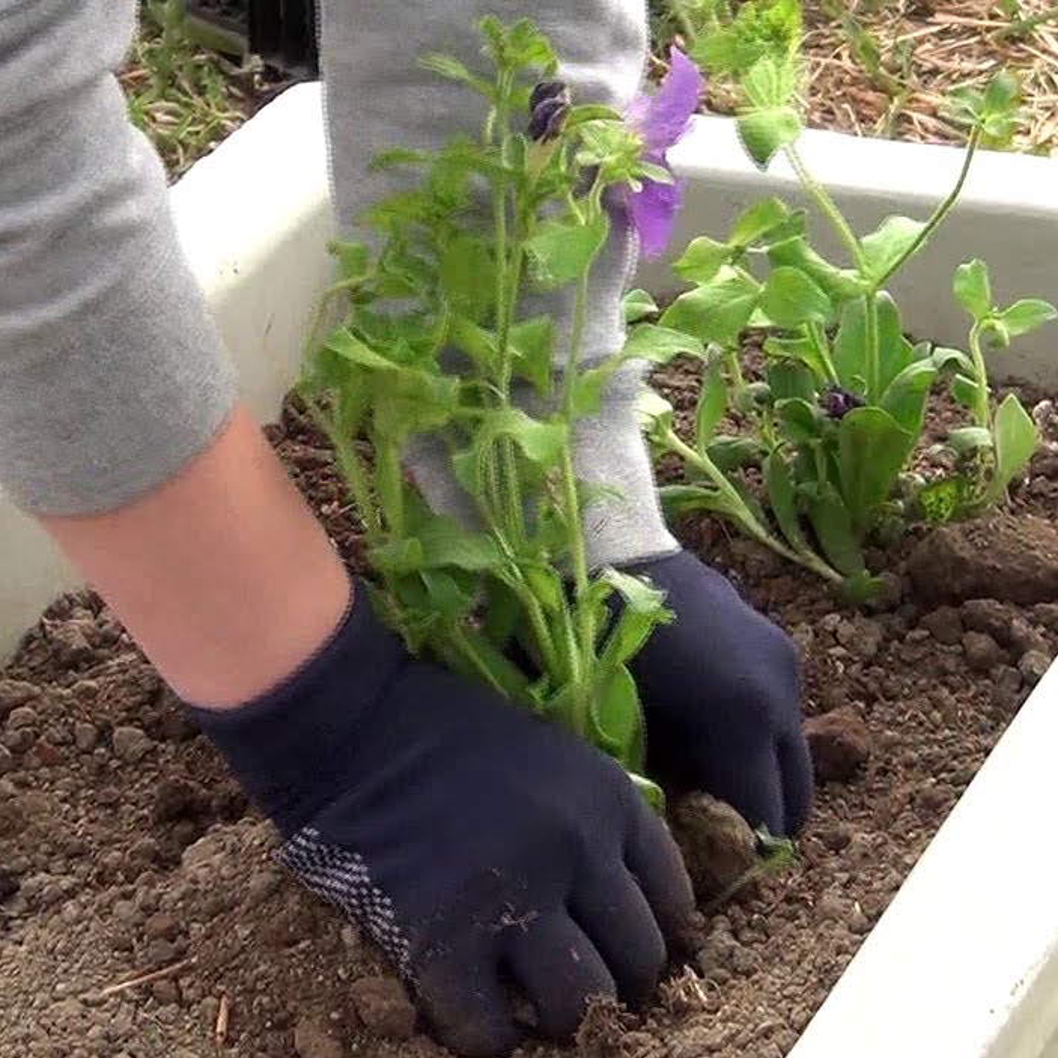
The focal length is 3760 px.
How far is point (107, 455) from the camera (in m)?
1.160
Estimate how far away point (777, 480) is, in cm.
147.8
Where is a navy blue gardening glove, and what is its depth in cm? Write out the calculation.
Location: (459, 837)
Opposite edges: (274, 691), (652, 988)
Apparent size = √((652 − 274)² + (988 − 691)²) = 481 px
Physical size ≈ 16.0 cm
Distance from the camera = focal length × physical size / apparent size = 3760 × 16.0 / 481 = 125.1 cm
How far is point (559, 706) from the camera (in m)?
1.293
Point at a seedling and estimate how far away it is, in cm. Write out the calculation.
Location: (494, 389)
Opposite edges: (488, 18), (512, 700)
Apparent size = √((512 − 488)² + (700 − 18)²) = 682 px
Physical size ≈ 23.1 cm
Distance from the camera = focal length × physical size / apparent size = 3760 × 23.1 / 682 = 127.4 cm
